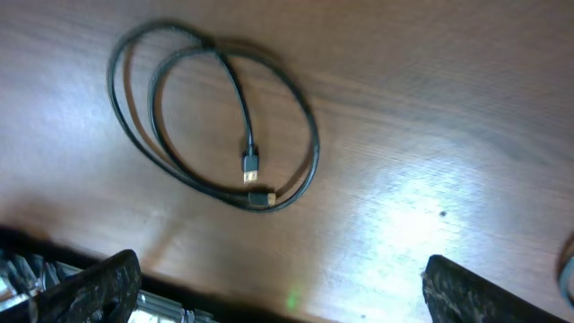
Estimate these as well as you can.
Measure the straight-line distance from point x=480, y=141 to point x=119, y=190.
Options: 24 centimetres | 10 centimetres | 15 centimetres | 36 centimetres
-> 36 centimetres
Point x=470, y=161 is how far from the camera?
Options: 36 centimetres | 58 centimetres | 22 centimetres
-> 22 centimetres
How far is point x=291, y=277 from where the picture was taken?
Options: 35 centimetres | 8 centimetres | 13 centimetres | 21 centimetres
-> 35 centimetres
